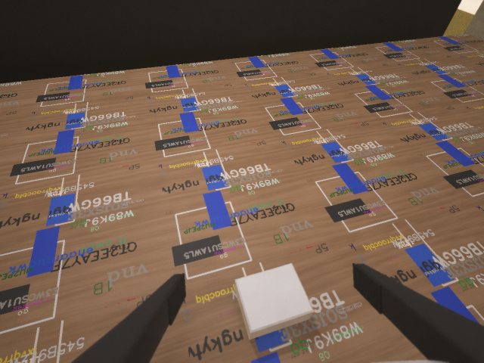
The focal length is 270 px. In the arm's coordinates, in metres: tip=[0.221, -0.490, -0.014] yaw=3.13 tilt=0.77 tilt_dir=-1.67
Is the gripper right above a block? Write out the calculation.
Block: at (272, 300)
Spot straight below the gripper: (261, 308)
Gap right in the picture ≈ 0.008 m
Gap up in the picture ≈ 0.005 m
Picture right, in the arm's axes = (cos(yaw), sin(yaw)) = (cos(3.13), sin(3.13)) = (-1.000, 0.012)
Picture up, in the arm's axes = (-sin(yaw), cos(yaw)) = (-0.012, -1.000)
Move = gap right * picture right + gap up * picture up = 0.008 * (-1.000, 0.012) + 0.005 * (-0.012, -1.000) = (-0.008, -0.005) m
Goal = tip + move = (0.221, -0.490) + (-0.008, -0.005) = (0.213, -0.495) m
Distance to move = sqrt((-0.008)^2 + (-0.005)^2) = 0.009 m
Lined up (within 0.02 m)? 0.009 < 0.02, so yes
